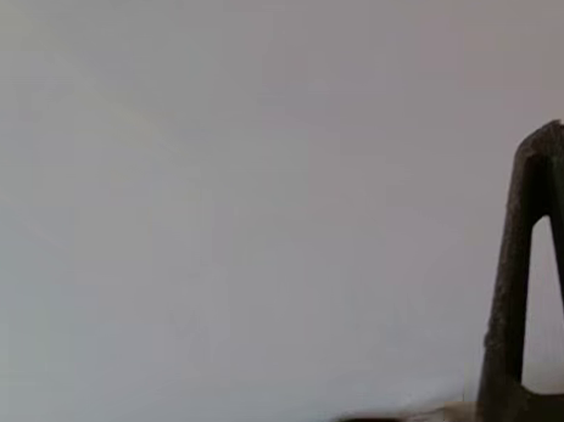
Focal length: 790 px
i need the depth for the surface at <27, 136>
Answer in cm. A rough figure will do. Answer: approximately 48 cm
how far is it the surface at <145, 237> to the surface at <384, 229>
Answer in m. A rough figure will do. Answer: approximately 0.16 m
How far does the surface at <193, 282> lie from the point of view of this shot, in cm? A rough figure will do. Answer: approximately 60 cm
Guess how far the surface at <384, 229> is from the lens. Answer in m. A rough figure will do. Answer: approximately 0.58 m
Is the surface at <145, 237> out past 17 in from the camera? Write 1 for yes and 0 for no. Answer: 1
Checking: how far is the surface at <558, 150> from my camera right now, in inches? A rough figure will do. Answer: approximately 4 in
